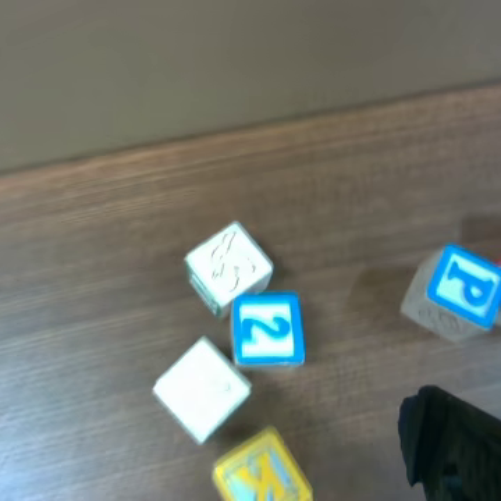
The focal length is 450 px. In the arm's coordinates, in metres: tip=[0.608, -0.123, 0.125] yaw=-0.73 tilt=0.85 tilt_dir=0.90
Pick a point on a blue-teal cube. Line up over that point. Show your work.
Blue-teal cube: pixel (267, 324)
Where the gripper would land: (207, 425)
Offset right in the picture ≈ 0.028 m
Offset up in the picture ≈ 0.042 m
Picture right, in the arm's axes = (cos(yaw), sin(yaw)) = (cos(-0.73), sin(-0.73)) = (0.745, -0.667)
Picture up, in the arm's axes = (-sin(yaw), cos(yaw)) = (0.667, 0.745)
Move = offset right · picture right + offset up · picture up = 0.028 · (0.745, -0.667) + 0.042 · (0.667, 0.745) = (0.049, 0.013) m
Target = tip + move = (0.608, -0.123) + (0.049, 0.013) = (0.657, -0.110) m
Distance to move = √(0.049² + 0.013²) = 0.051 m
Lined up before the move (within 0.02 m)? 0.051 ≥ 0.02, so no
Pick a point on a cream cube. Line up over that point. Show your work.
Cream cube: pixel (227, 263)
Where the gripper would land: (207, 425)
Offset right in the picture ≈ 0.010 m
Offset up in the picture ≈ 0.072 m
Picture right, in the arm's axes = (cos(yaw), sin(yaw)) = (cos(-0.73), sin(-0.73)) = (0.745, -0.667)
Picture up, in the arm's axes = (-sin(yaw), cos(yaw)) = (0.667, 0.745)
Move = offset right · picture right + offset up · picture up = 0.010 · (0.745, -0.667) + 0.072 · (0.667, 0.745) = (0.055, 0.047) m
Target = tip + move = (0.608, -0.123) + (0.055, 0.047) = (0.663, -0.076) m
Distance to move = √(0.055² + 0.047²) = 0.072 m
Lined up before the move (within 0.02 m)? 0.072 ≥ 0.02, so no
